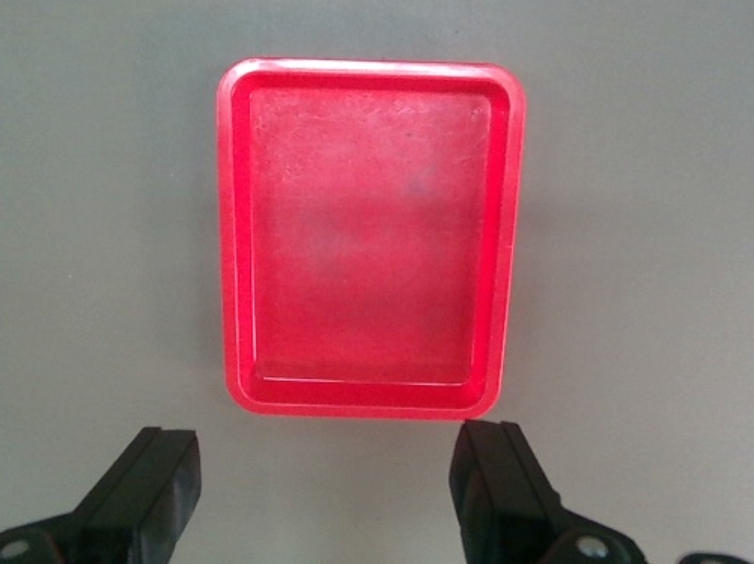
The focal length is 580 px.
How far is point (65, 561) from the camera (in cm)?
14.4
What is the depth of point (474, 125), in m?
0.53
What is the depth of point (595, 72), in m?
0.51
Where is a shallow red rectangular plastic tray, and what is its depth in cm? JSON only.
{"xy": [369, 173], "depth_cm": 54.0}
